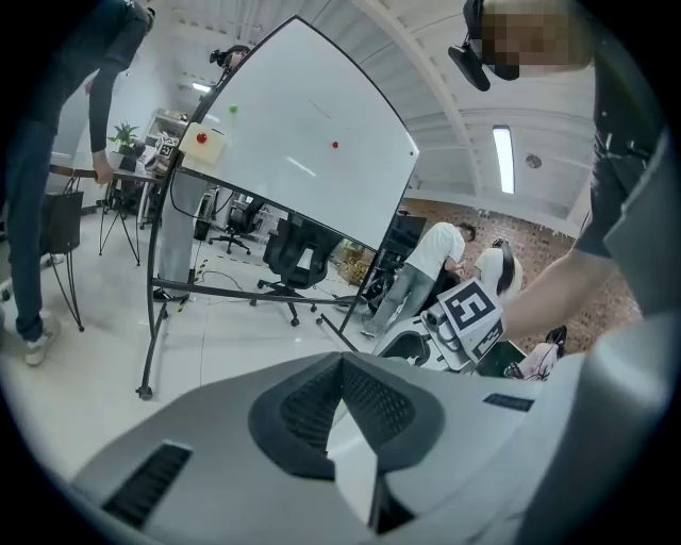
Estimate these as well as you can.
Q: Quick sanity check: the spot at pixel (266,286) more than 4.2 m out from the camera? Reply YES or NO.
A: NO
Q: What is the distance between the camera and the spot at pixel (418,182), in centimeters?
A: about 365 cm
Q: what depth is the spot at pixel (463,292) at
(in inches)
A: about 7 in
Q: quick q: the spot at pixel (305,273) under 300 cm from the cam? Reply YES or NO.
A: YES
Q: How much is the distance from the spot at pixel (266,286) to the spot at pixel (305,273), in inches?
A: about 30 in
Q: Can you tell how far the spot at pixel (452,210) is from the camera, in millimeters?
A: about 2948 mm
